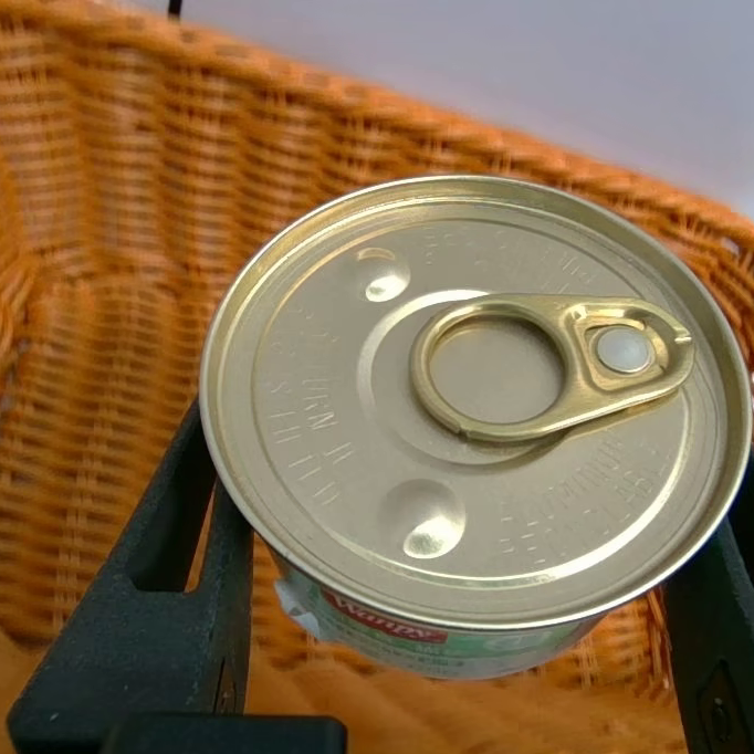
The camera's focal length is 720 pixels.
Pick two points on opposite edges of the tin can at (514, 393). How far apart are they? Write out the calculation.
Physical size ≈ 7.0 cm
Endpoints: (252, 524), (710, 296)
Apparent size = √((710 - 252)² + (524 - 296)²) = 512 px
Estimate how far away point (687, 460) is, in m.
0.090
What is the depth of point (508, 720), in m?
0.188
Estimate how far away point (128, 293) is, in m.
0.243
